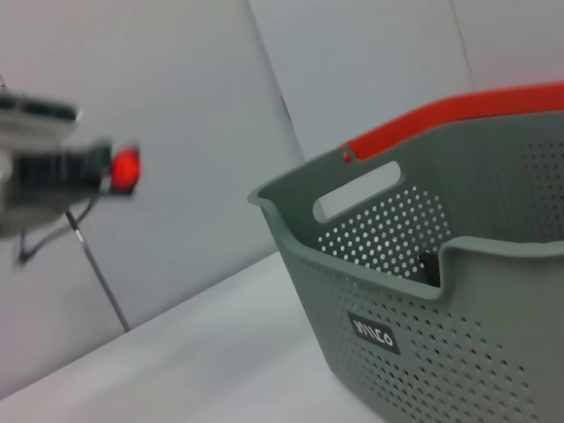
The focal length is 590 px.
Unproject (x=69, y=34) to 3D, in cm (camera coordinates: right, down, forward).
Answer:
(-29.4, -24.5, 82.4)

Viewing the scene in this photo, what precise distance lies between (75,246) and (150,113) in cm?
22.5

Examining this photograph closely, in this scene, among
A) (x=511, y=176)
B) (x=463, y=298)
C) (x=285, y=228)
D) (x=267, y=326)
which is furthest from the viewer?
(x=267, y=326)

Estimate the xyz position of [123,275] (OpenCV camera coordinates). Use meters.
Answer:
(-0.244, 0.098, 0.905)

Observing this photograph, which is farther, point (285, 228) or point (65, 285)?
point (65, 285)

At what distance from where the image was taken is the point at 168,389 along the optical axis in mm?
683

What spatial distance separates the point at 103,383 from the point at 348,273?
0.48 m

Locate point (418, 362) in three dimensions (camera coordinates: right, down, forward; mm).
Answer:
(89, 99, 389)

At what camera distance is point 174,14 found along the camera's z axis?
0.88 m

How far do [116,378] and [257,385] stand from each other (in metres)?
0.23

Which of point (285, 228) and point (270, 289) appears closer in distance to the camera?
point (285, 228)

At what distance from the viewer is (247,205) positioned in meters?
0.97

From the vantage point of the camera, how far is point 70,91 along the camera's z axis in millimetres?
837

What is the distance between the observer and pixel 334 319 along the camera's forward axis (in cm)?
48.9

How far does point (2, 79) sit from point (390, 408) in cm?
66.0

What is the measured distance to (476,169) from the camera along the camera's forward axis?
24.57 inches

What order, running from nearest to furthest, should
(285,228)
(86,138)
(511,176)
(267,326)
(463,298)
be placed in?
(463,298)
(285,228)
(511,176)
(267,326)
(86,138)

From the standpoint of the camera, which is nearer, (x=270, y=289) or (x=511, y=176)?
(x=511, y=176)

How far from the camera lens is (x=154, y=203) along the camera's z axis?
90.8cm

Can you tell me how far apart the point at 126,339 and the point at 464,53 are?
599 mm

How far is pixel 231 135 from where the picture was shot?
0.94m

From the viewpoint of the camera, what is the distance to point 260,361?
66.7 centimetres

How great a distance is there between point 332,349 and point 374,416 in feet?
0.22
